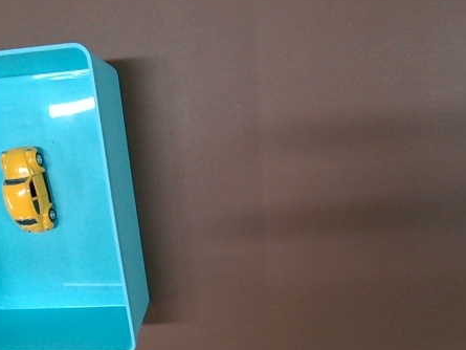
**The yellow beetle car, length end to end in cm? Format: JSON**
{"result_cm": 10.3}

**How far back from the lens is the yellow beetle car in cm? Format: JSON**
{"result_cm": 48.0}

